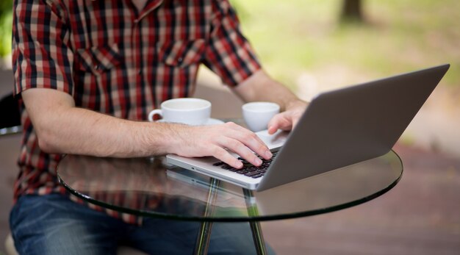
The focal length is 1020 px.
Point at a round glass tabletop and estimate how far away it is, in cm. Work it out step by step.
Position in the image: (216, 195)
Edges: (60, 180), (389, 189)
Size in the image = √((389 - 60)² + (189 - 180)²) = 329 px
True size ≈ 52.6 cm
Distance = focal length · true size / size in the image = 1020 · 52.6 / 329 = 163.1 cm
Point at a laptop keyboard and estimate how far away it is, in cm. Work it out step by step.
Position in the image: (249, 167)
Edges: (212, 164), (269, 165)
Size in the image = √((269 - 212)² + (165 - 164)²) = 57 px
True size ≈ 9.1 cm
Distance = focal length · true size / size in the image = 1020 · 9.1 / 57 = 162.8 cm
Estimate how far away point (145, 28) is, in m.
2.131
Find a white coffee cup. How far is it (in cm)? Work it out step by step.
Position in the image: (184, 111)
Edges: (148, 113), (210, 110)
Size in the image = √((210 - 148)² + (113 - 110)²) = 62 px
True size ≈ 11.4 cm
Distance = focal length · true size / size in the image = 1020 · 11.4 / 62 = 187.5 cm
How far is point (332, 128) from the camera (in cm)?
155.8
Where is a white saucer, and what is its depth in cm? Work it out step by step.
Position in the image: (207, 123)
Edges: (156, 120), (224, 122)
Size in the image = √((224 - 156)² + (122 - 120)²) = 68 px
True size ≈ 12.8 cm
Distance = focal length · true size / size in the image = 1020 · 12.8 / 68 = 192.0 cm
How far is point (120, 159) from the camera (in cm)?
180.7
